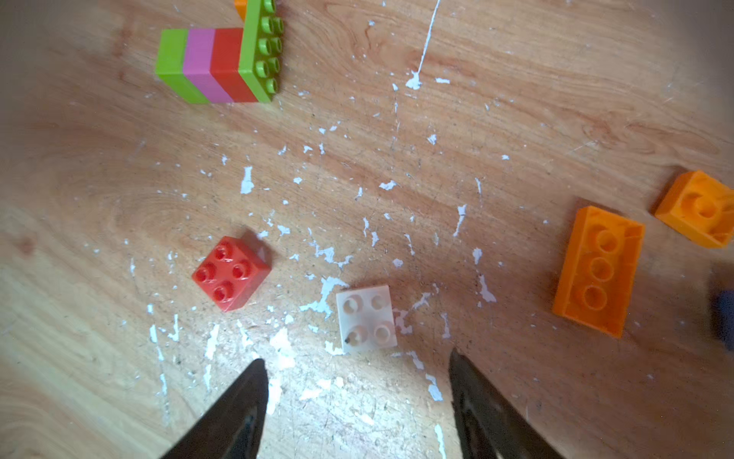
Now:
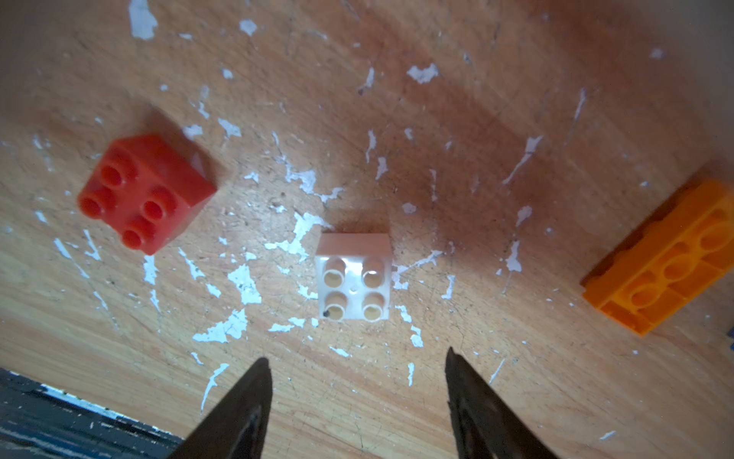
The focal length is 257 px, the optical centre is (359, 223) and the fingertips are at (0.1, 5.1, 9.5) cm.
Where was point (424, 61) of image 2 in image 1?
[386, 180]
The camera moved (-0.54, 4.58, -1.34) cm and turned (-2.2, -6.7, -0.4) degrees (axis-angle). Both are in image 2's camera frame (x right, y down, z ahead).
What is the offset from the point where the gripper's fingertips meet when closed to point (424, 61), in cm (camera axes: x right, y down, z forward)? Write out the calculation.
In image 1: (386, 180)
Lens distortion: small
Without the rotation = (386, 180) rotated by (2.2, 6.7, 0.4) degrees = (418, 169)
Disparity in y = 169 - 61 = 108 px
Pixels from centre = 169 - 223 = -54 px
Depth = (focal length × move down - pixels from centre × move ahead) / disparity = (257 × 4.58 - (-54) × (-1.34)) / 108 = (1177.06 - 72.36) / 108 = 1104.7 / 108 = 10.2 cm
Right of the camera ≈ 2.6 cm
Down from the camera ≈ -6.0 cm
Offset = (right, down, depth) - fingertips = (2.6, -6.0, 10.2) - (0.1, 5.1, 9.5) = (2.5, -11.1, 0.7) cm
Between the fingers? no
